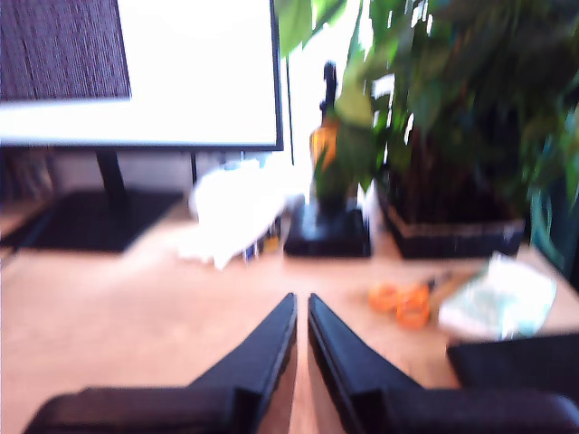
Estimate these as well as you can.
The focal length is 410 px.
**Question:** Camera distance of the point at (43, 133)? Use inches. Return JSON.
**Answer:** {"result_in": 18.3}

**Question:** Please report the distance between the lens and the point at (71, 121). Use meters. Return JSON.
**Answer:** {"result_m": 0.452}

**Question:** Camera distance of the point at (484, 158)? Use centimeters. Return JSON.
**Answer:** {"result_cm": 39.7}

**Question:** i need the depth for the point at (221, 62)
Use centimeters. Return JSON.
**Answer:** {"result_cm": 40.1}

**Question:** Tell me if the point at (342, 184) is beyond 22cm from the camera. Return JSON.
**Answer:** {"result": true}

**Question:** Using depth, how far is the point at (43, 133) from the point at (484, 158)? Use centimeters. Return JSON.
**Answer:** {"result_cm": 46.9}

